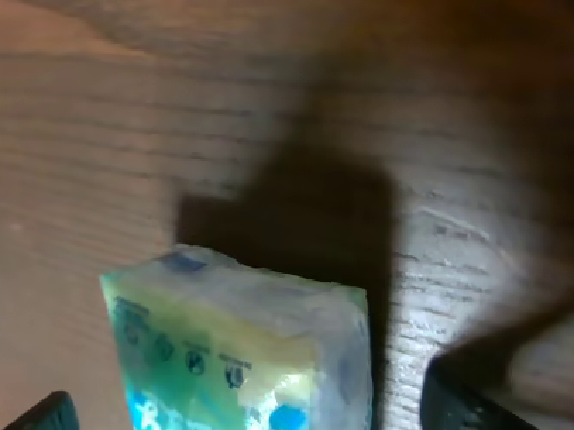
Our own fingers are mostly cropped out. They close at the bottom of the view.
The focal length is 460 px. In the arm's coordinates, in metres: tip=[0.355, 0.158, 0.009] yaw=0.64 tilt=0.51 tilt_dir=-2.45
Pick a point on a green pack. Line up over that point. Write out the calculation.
Green pack: at (241, 381)
Going straight down, the gripper lands at: (236, 419)
Error right in the picture ≈ 0.005 m
Error up in the picture ≈ 0.019 m
Picture right, in the arm's axes = (cos(yaw), sin(yaw)) = (cos(0.64), sin(0.64)) = (0.802, 0.597)
Picture up, in the arm's axes = (-sin(yaw), cos(yaw)) = (-0.597, 0.802)
Move = error right * picture right + error up * picture up = 0.005 * (0.802, 0.597) + 0.019 * (-0.597, 0.802) = (-0.007, 0.018) m
New position = tip + move = (0.355, 0.158) + (-0.007, 0.018) = (0.348, 0.176) m
Distance to move = sqrt((-0.007)^2 + 0.018^2) = 0.019 m
Lined up already (within 0.02 m)? 0.019 < 0.02, so yes
